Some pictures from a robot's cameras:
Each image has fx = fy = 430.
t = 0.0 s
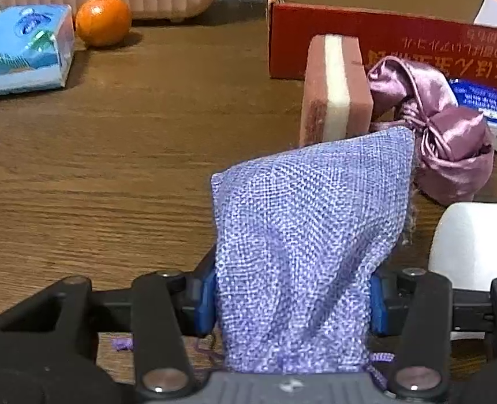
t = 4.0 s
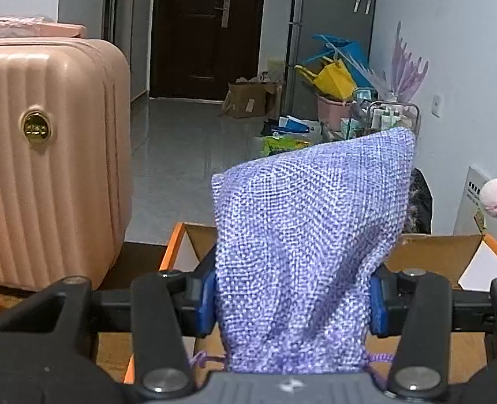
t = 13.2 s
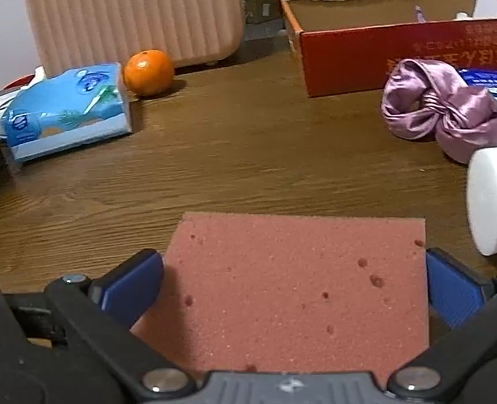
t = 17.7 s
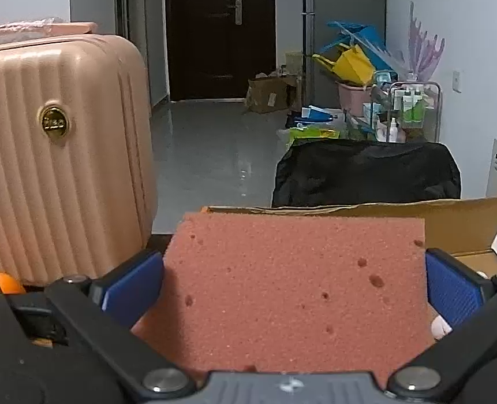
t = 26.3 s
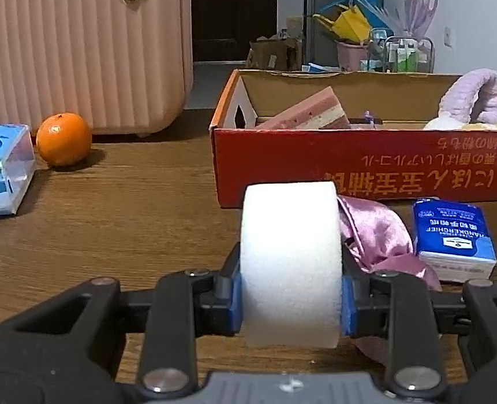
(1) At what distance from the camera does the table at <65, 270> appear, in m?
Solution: 0.293 m
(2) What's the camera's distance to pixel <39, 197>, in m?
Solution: 0.389 m
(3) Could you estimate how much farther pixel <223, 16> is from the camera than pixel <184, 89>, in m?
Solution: 3.975 m
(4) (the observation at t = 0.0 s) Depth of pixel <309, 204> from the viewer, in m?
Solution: 0.135 m
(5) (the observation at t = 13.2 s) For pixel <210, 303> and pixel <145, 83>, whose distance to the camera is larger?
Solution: pixel <145, 83>
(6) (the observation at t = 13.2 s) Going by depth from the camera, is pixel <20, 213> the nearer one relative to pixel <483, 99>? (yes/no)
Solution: no
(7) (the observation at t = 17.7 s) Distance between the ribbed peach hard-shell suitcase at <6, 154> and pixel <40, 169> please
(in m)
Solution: 0.035 m
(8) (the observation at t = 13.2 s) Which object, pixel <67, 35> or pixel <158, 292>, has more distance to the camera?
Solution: pixel <67, 35>
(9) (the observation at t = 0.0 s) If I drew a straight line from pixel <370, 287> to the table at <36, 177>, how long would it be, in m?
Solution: 0.231 m
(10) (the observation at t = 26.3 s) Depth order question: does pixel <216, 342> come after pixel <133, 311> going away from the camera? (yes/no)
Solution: yes
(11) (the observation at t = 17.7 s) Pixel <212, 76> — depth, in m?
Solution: 4.633 m
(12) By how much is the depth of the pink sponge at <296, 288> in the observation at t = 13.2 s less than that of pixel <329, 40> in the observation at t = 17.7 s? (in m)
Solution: 2.509 m
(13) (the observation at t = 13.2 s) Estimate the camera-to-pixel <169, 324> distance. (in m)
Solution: 0.140 m
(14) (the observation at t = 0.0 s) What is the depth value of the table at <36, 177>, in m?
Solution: 0.264 m
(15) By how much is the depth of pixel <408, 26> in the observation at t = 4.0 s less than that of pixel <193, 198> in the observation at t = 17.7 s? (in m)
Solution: 0.432 m
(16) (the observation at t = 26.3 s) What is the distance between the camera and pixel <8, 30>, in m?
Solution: 0.438 m
